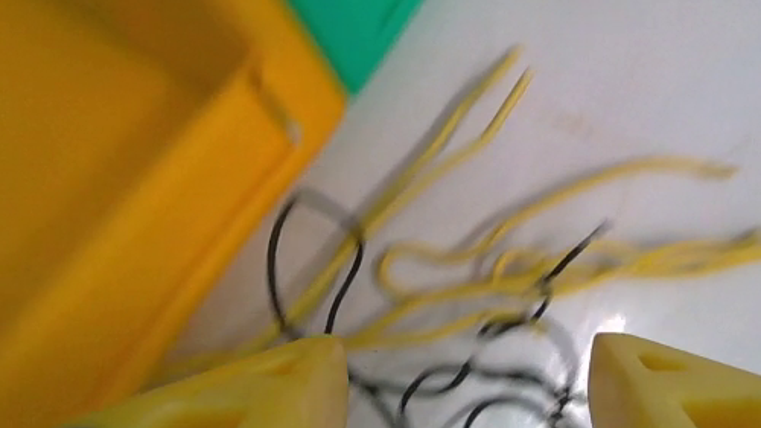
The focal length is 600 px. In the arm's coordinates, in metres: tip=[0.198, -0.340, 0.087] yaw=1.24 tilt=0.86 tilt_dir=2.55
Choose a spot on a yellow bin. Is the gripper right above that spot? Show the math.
Yellow bin: pixel (154, 96)
Where the gripper would land: (391, 371)
Gap right in the image ≈ -0.067 m
Gap up in the image ≈ 0.068 m
Image right, in the arm's axes = (cos(yaw), sin(yaw)) = (cos(1.24), sin(1.24)) = (0.325, 0.946)
Image up, in the arm's axes = (-sin(yaw), cos(yaw)) = (-0.946, 0.325)
Move = gap right * image right + gap up * image up = -0.067 * (0.325, 0.946) + 0.068 * (-0.946, 0.325) = (-0.086, -0.041) m
New position = tip + move = (0.198, -0.340) + (-0.086, -0.041) = (0.112, -0.381) m
Length of the move = sqrt((-0.086)^2 + (-0.041)^2) = 0.095 m
Lined up (within 0.02 m)? 0.095 >= 0.02, so no
